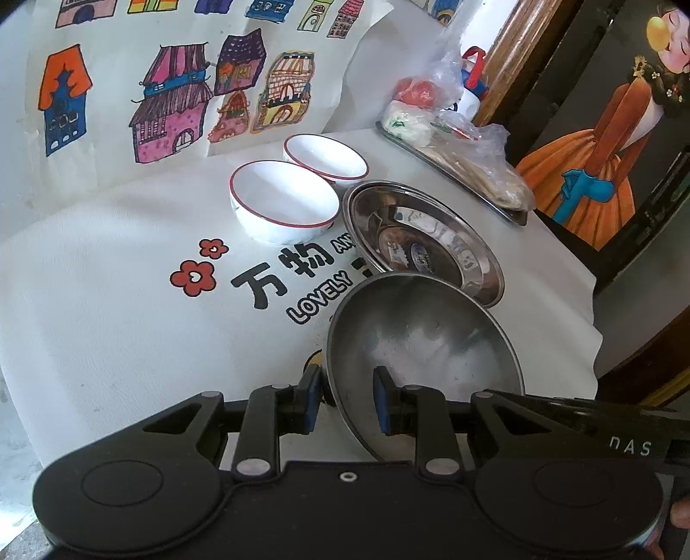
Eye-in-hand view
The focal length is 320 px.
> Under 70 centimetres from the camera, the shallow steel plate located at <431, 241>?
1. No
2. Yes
2. Yes
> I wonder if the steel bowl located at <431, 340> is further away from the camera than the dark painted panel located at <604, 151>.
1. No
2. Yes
1. No
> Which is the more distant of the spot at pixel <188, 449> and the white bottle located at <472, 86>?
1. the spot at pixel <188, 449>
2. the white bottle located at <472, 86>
2. the white bottle located at <472, 86>
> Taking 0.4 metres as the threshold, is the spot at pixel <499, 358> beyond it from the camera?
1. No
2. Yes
1. No
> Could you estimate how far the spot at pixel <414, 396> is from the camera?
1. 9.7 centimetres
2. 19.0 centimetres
1. 9.7 centimetres
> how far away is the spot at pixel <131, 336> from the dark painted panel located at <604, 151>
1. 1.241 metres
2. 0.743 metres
1. 1.241 metres
